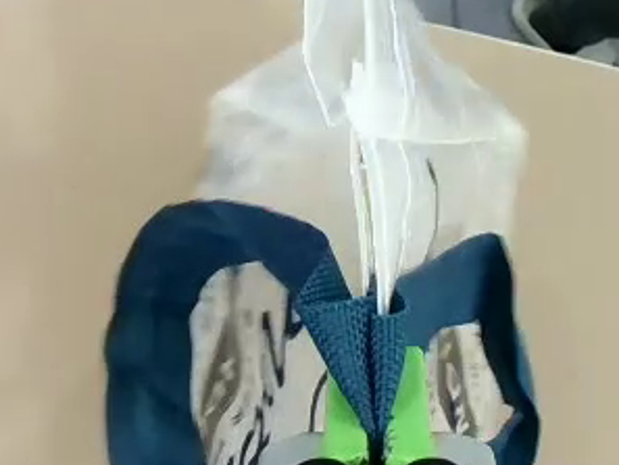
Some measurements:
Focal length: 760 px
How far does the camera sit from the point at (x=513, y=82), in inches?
roughly 21.4in
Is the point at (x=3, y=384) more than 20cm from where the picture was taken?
yes
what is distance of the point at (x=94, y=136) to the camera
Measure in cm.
roughly 47.6cm
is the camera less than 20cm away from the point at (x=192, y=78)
no
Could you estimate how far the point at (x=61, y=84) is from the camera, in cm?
roughly 47.2cm
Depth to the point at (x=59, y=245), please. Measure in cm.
roughly 47.2cm
